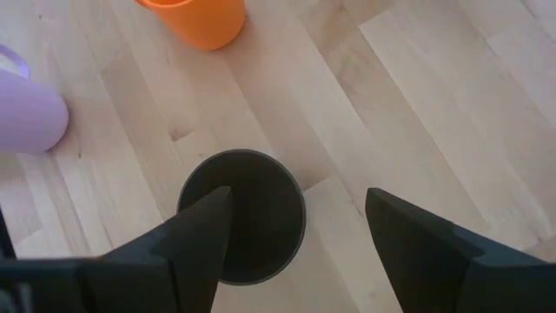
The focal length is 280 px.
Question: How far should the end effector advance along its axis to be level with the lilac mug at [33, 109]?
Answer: 0.188 m

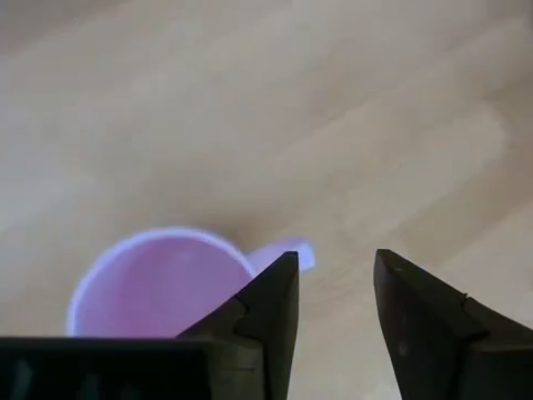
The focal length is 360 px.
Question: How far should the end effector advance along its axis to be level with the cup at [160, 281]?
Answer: 0.115 m

